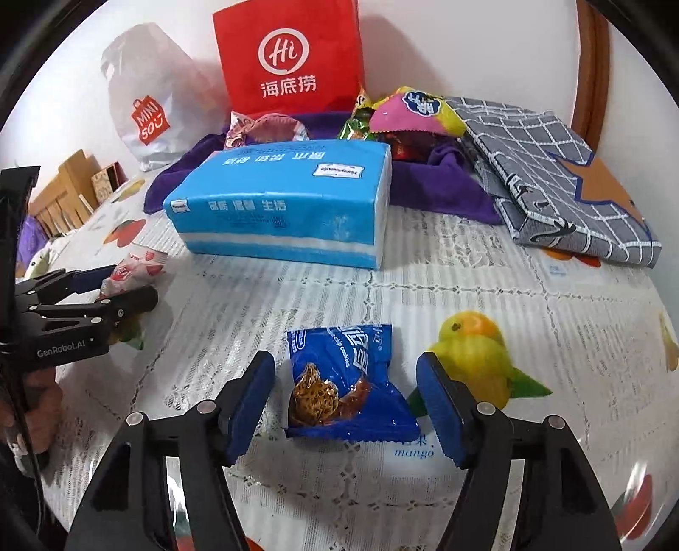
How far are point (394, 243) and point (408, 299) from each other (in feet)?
0.162

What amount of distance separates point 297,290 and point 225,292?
5.0cm

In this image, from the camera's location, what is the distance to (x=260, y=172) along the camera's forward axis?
14.5 cm

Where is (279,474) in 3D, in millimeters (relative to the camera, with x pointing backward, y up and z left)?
(-89, -80, 28)

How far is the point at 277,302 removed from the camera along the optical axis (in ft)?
0.503

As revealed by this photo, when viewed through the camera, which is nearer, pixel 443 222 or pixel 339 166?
pixel 339 166

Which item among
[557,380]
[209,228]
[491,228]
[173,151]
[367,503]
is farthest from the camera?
[173,151]

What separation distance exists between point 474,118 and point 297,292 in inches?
11.47

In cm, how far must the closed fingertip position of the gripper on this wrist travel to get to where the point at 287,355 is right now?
3.1

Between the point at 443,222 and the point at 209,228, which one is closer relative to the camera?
the point at 209,228

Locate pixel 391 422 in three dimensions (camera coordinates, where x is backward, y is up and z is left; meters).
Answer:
(-0.095, -0.054, -0.019)

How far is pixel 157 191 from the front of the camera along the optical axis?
0.805 ft

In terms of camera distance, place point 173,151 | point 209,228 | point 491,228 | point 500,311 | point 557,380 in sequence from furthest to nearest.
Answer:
point 173,151
point 491,228
point 209,228
point 500,311
point 557,380

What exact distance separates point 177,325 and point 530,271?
0.815ft

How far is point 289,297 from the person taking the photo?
0.155m

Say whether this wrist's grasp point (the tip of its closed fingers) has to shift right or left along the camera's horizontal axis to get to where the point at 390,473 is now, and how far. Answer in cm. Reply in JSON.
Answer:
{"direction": "right", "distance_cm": 1.8}

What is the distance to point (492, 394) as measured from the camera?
0.106m

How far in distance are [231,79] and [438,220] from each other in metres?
0.411

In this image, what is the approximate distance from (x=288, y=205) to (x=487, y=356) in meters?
0.134

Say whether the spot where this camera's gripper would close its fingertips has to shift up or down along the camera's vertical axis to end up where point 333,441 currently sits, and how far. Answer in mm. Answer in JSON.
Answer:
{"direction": "down", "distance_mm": 29}

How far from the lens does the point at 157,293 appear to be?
0.159m

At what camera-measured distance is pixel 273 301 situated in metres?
0.155

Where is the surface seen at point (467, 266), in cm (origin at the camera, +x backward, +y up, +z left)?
(-16.3, 1.5, -8.2)

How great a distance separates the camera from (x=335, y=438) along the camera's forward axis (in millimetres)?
94

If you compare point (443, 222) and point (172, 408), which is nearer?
point (172, 408)

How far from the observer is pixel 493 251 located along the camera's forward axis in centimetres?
17.2

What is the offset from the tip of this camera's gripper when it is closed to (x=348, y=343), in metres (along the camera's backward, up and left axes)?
(0.014, 0.012, 0.000)
